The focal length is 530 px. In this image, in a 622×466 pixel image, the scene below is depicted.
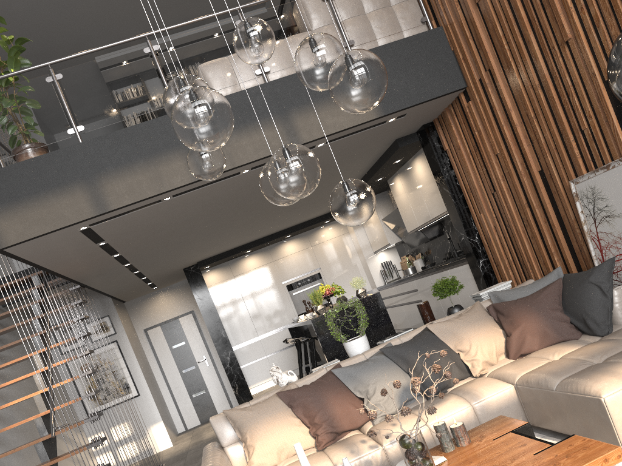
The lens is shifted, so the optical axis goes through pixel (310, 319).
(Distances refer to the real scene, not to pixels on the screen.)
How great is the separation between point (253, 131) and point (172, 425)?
654cm

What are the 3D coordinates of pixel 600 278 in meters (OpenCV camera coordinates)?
(2.01, -0.28, 3.69)

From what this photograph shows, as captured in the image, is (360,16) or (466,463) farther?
(360,16)

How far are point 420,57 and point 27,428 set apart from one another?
19.8 feet

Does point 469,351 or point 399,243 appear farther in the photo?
point 399,243

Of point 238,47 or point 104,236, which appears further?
point 104,236

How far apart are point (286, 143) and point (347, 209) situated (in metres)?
2.28

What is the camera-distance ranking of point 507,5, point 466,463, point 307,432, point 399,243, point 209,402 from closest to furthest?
point 466,463 → point 307,432 → point 507,5 → point 399,243 → point 209,402

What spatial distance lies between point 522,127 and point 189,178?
282cm

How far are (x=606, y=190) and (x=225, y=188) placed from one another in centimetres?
319

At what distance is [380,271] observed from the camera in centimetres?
927

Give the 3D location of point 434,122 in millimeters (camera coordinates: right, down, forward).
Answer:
(1307, -2098, 5651)

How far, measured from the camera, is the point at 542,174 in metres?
4.46

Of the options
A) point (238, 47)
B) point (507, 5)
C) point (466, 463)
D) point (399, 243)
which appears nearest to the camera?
point (238, 47)

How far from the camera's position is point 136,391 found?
342 inches

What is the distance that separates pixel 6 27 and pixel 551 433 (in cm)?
763

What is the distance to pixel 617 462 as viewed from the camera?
2071 mm

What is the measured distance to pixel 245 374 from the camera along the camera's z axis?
9163 mm

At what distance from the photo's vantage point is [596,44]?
3.47 meters

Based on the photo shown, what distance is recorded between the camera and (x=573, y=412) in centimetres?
298

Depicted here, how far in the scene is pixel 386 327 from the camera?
6.34m

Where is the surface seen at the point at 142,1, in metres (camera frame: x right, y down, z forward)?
(-2.27, -4.29, 7.16)

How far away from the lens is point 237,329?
917 centimetres
